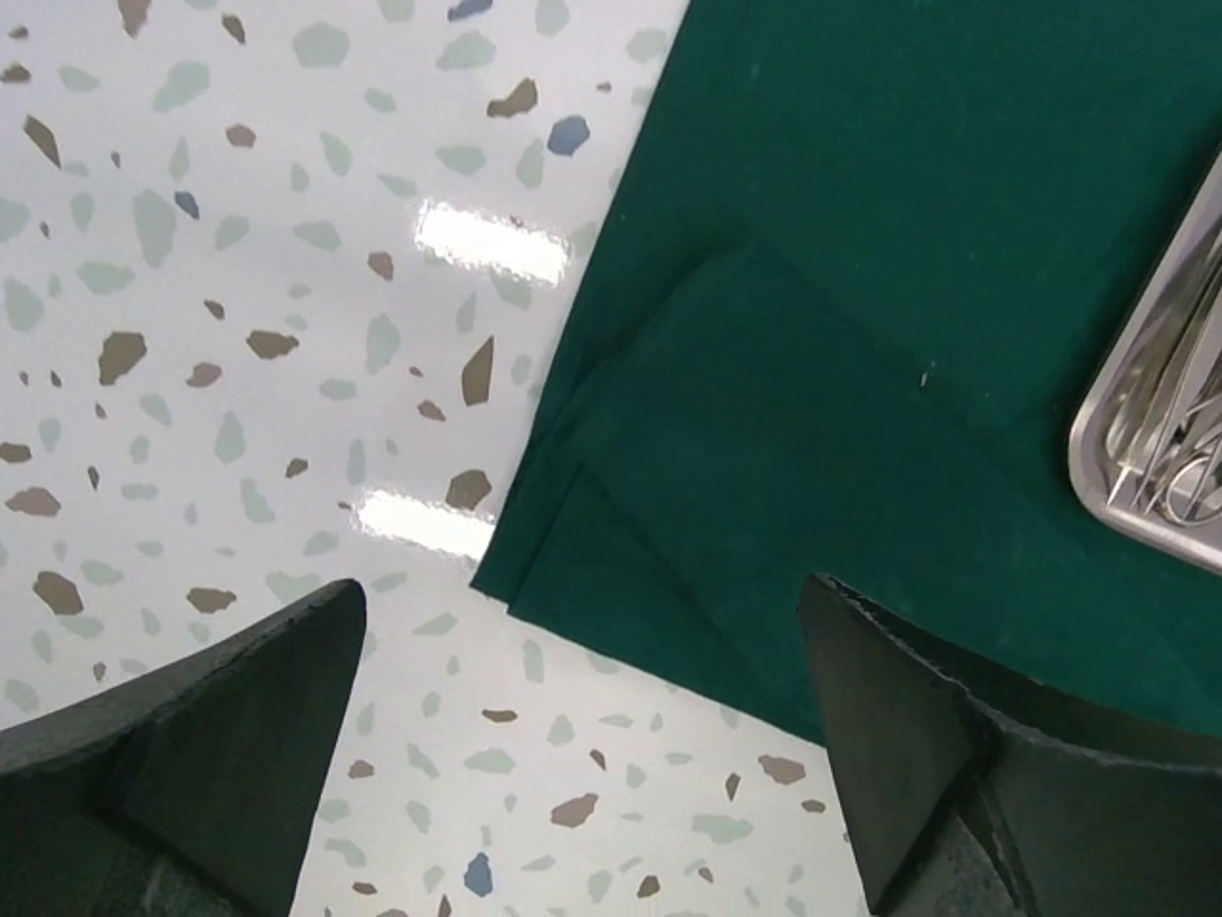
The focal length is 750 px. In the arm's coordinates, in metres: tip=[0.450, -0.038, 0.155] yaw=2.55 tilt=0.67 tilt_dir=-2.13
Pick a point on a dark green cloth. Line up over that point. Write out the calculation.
Dark green cloth: at (957, 182)
Spot straight below the gripper: (605, 466)
Gap right in the image ≈ 0.125 m
Gap up in the image ≈ 0.103 m
Image right, in the arm's axes = (cos(yaw), sin(yaw)) = (cos(2.55), sin(2.55)) = (-0.830, 0.558)
Image up, in the arm's axes = (-sin(yaw), cos(yaw)) = (-0.558, -0.830)
Move = gap right · image right + gap up · image up = 0.125 · (-0.830, 0.558) + 0.103 · (-0.558, -0.830) = (-0.161, -0.016) m
New position = tip + move = (0.450, -0.038) + (-0.161, -0.016) = (0.289, -0.054) m
Distance to move = √((-0.161)² + (-0.016)²) = 0.162 m
Lined up to begin with (within 0.02 m)? 0.162 ≥ 0.02, so no
